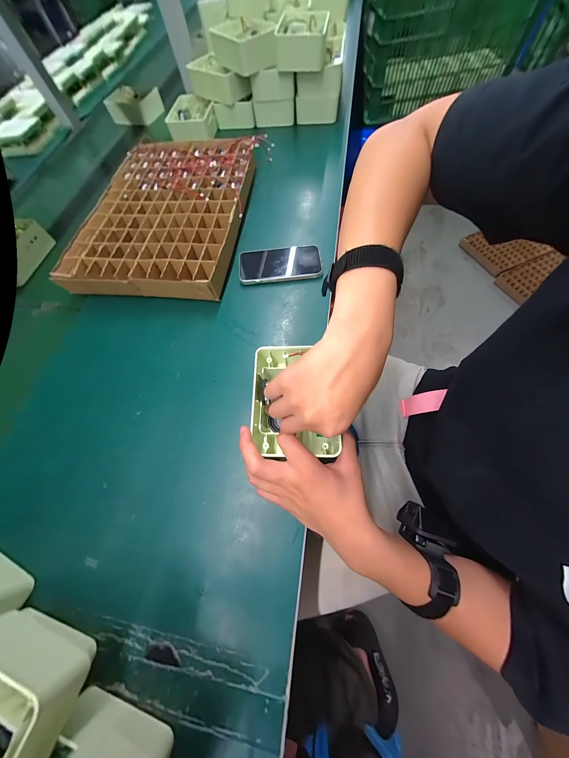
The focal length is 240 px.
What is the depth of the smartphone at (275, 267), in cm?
43.5
